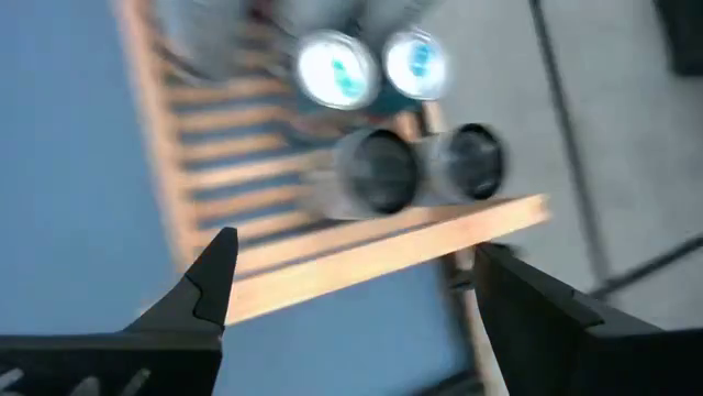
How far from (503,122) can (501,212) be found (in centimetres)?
134.7

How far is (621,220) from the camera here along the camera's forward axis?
1622 millimetres

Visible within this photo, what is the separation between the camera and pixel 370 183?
0.696 feet

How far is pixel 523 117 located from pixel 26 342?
1659 mm

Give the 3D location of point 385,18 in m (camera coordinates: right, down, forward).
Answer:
(0.021, -0.122, 0.238)

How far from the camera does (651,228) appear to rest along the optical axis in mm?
1695

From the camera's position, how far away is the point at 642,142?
1.723m

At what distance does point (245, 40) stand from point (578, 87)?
1.736m

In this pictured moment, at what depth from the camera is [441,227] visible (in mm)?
218

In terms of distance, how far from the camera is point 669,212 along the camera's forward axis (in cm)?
175.3

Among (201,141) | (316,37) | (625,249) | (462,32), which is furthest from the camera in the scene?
(625,249)

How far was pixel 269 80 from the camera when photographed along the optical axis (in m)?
0.343

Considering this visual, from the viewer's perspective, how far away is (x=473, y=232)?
22.5 cm

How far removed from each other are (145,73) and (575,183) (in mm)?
1694

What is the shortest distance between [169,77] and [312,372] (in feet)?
1.002

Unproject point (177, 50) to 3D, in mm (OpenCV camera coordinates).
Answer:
(-137, -116, 274)

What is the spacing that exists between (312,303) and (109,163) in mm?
222

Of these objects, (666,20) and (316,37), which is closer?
(316,37)

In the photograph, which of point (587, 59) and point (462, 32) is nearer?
point (462, 32)

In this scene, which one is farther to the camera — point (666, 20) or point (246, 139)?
point (666, 20)

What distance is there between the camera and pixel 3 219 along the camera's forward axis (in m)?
0.278

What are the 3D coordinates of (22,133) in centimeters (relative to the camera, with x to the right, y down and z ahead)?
(-26.8, -5.3, 28.5)

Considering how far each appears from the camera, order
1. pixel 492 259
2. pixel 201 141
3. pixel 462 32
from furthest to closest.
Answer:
pixel 462 32 > pixel 201 141 > pixel 492 259
